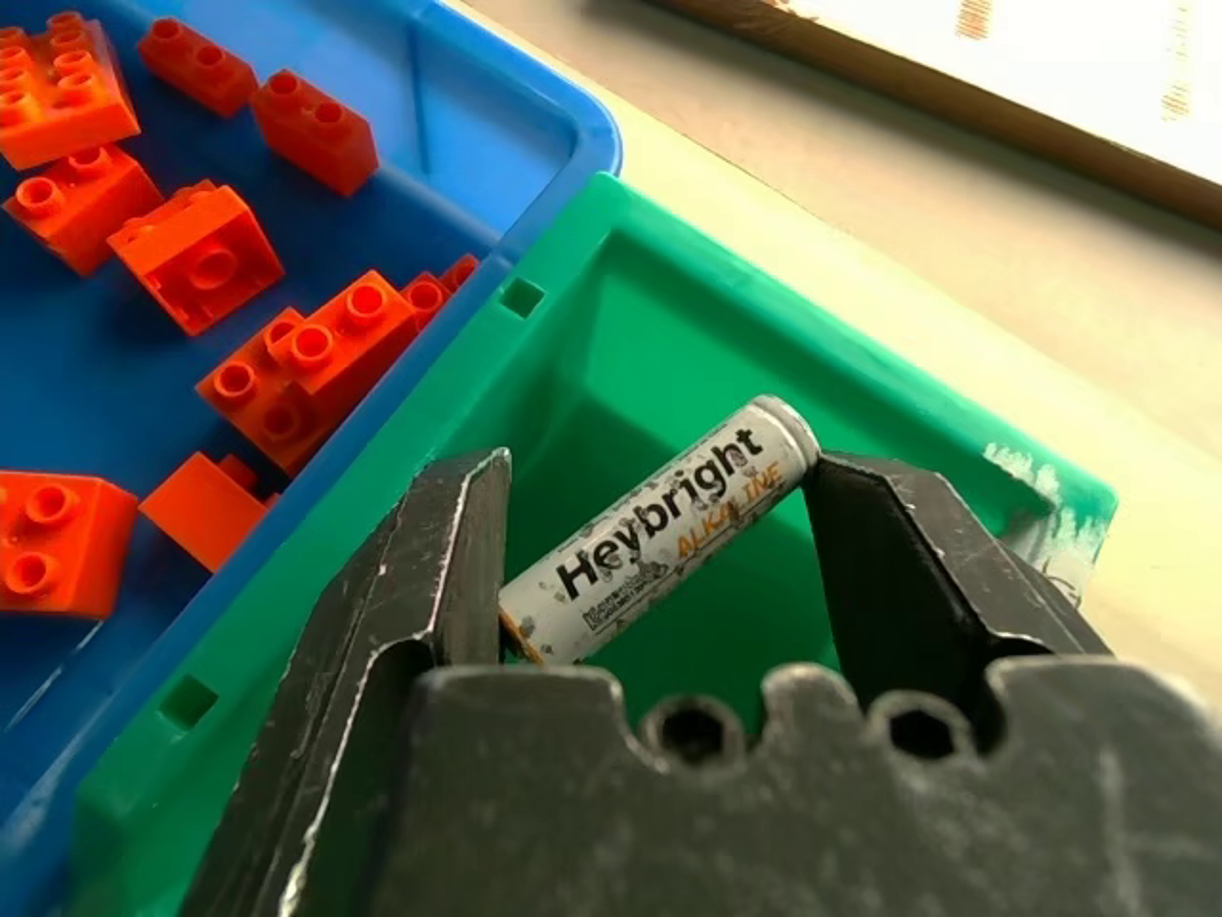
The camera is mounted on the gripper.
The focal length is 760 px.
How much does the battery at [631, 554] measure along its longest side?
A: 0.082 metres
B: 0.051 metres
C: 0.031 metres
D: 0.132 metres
B
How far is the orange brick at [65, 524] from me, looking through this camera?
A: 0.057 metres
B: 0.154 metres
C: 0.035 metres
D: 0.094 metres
B
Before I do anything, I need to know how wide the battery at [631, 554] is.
0.014 metres
